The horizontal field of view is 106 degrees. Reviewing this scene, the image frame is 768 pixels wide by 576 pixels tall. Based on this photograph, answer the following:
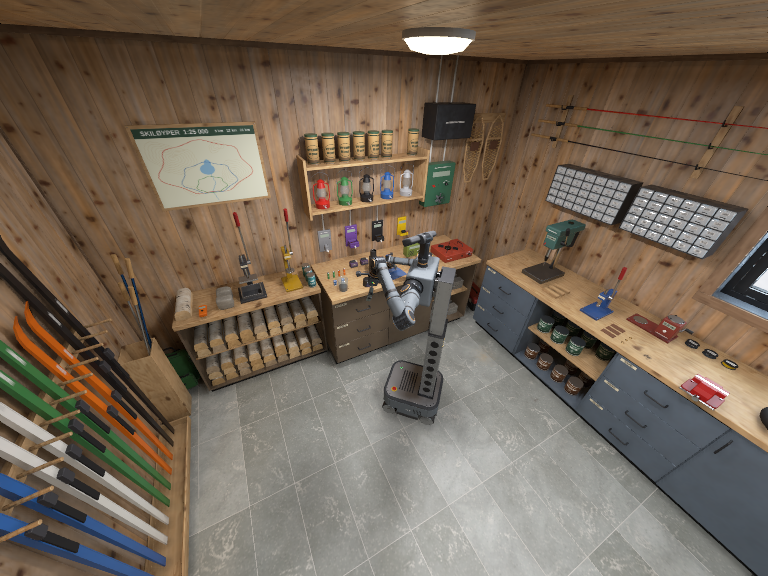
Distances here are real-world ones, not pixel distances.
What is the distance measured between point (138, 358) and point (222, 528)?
132.5cm

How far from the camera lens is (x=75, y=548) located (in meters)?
1.15

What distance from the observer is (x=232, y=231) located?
2278 millimetres

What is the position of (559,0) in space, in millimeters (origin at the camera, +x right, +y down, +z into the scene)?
(407, -667, 671)

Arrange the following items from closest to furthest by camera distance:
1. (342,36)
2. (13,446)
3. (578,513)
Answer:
1. (13,446)
2. (342,36)
3. (578,513)

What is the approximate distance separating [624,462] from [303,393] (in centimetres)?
264.0

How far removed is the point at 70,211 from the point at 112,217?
0.627ft

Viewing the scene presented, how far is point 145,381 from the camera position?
6.819ft

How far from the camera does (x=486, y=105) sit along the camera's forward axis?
2.71 meters

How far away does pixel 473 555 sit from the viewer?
5.795 ft

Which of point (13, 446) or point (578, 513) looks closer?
point (13, 446)

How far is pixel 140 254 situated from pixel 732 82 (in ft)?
12.77

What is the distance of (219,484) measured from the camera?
2037 millimetres

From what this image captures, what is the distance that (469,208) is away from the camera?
3.33m

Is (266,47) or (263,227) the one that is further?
(263,227)

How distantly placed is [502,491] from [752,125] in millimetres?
2703

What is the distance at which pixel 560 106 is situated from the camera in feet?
8.07

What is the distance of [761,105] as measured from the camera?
159.7 cm

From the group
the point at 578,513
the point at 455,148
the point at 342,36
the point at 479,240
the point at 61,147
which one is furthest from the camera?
the point at 479,240

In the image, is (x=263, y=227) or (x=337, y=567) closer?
(x=337, y=567)

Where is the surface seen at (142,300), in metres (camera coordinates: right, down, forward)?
(-1.876, 0.097, 2.246)

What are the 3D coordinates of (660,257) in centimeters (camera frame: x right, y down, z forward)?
(206.5, -22.8, 216.0)

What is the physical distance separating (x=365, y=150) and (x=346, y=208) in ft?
1.69
